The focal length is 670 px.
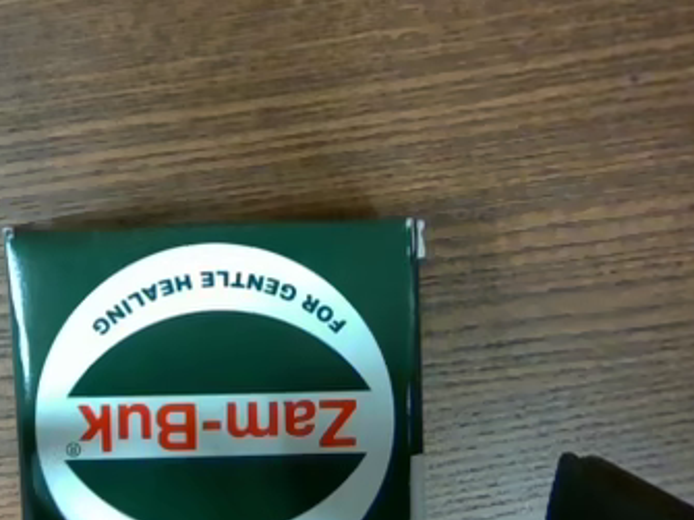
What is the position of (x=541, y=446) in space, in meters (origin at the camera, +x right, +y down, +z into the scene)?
(0.037, 0.036, 0.140)

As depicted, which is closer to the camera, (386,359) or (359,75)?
(386,359)

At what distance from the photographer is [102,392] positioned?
0.102m

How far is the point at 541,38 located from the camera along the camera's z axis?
5.25 inches

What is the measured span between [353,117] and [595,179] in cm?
4.8

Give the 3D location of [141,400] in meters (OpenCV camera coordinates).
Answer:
(-0.032, 0.022, 0.103)

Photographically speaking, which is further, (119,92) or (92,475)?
(119,92)

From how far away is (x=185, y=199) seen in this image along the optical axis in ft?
0.414

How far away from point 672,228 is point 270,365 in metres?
0.085

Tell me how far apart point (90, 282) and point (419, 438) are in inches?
2.28

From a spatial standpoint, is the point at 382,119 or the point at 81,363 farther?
the point at 382,119

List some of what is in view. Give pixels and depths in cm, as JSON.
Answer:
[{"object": "square green box", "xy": [218, 417], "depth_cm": 10.5}]

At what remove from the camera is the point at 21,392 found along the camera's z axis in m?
0.100

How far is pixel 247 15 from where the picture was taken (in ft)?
0.410

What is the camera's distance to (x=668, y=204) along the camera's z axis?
0.139 meters

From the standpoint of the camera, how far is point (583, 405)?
0.459 ft

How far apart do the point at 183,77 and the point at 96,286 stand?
0.046 meters

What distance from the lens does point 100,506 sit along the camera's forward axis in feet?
0.336
